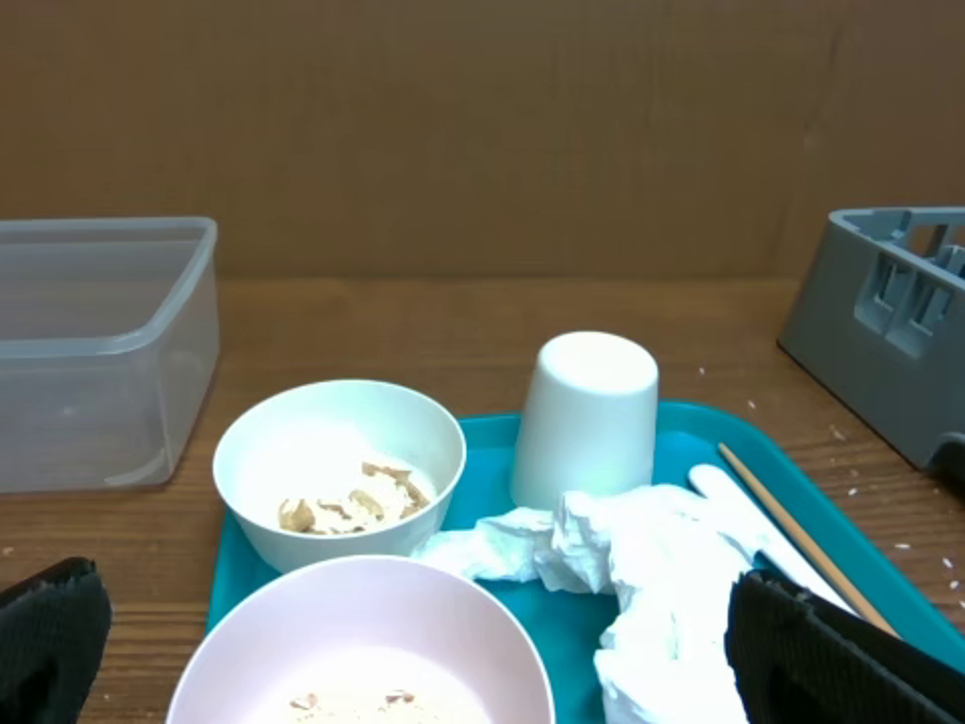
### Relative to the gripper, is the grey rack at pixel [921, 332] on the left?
no

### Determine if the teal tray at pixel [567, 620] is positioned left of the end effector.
no

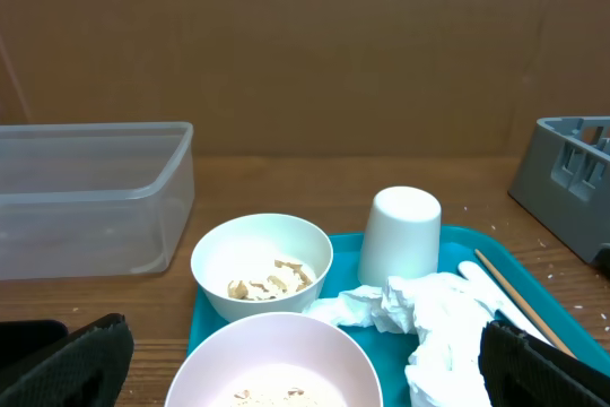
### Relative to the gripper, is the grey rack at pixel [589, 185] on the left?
no

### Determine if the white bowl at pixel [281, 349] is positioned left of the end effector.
yes

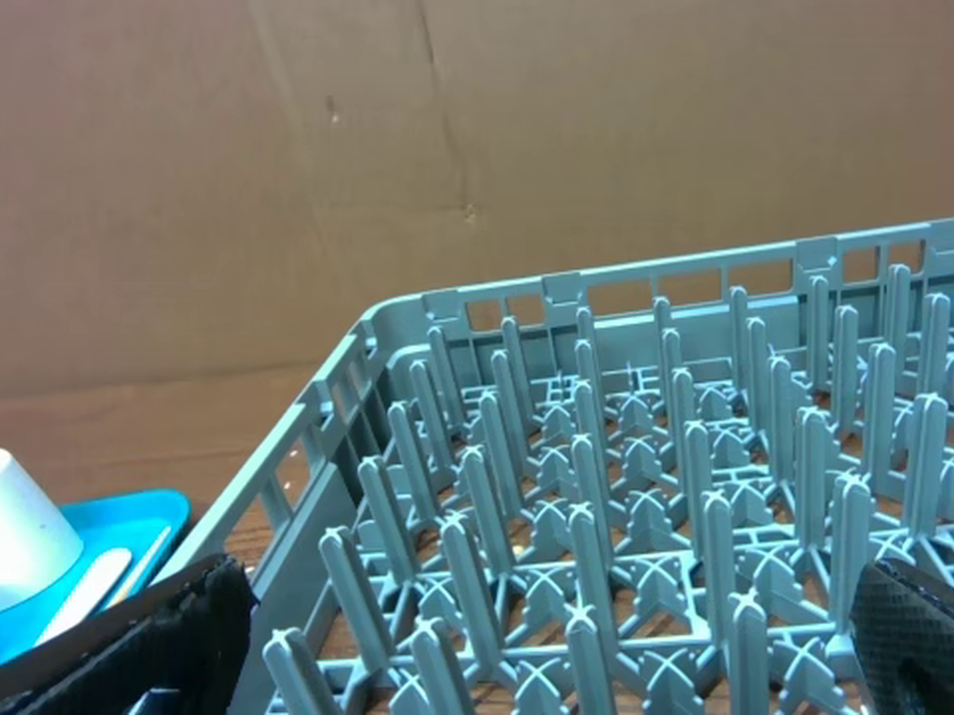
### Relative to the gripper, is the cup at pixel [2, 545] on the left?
yes

